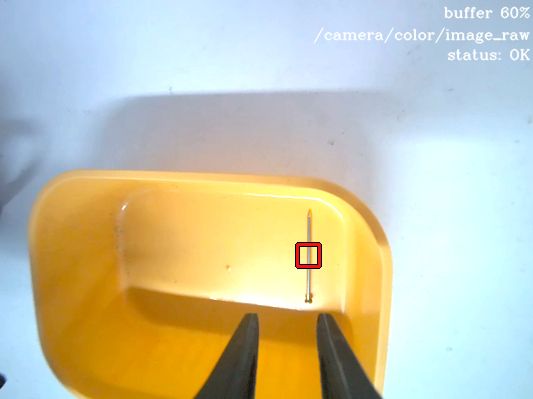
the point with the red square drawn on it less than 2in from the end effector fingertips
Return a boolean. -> False
